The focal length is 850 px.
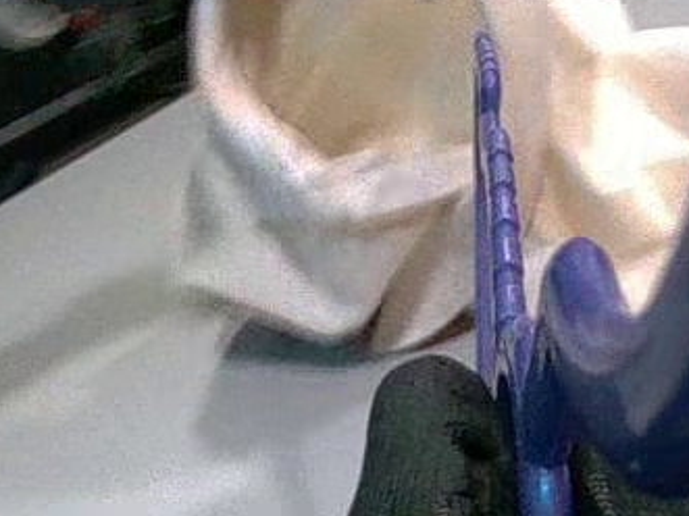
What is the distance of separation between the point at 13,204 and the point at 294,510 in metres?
0.64

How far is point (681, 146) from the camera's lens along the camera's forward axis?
0.28m

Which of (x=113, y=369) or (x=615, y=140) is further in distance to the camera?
(x=113, y=369)

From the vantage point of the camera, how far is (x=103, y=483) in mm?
329

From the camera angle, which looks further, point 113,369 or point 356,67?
point 113,369

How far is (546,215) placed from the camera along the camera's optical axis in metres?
0.28

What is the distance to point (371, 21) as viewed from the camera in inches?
10.82

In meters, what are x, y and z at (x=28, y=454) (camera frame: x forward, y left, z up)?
(0.372, 0.134, -0.085)

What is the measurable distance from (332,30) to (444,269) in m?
0.09

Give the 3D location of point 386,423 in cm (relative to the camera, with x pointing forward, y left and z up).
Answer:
(7.6, -0.4, -1.5)

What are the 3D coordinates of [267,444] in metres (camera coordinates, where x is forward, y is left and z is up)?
(0.305, 0.027, -0.067)

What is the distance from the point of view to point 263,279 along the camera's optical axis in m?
0.31

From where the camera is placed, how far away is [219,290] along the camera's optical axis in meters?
0.32

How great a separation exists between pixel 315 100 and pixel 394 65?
0.03 metres

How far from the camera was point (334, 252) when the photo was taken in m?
0.28

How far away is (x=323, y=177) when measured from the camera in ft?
0.87

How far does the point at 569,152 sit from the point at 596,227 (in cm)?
2.6

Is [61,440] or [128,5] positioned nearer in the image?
[128,5]

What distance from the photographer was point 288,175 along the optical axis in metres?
0.27

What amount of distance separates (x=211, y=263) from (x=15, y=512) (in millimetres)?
126

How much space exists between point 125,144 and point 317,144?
0.66 metres
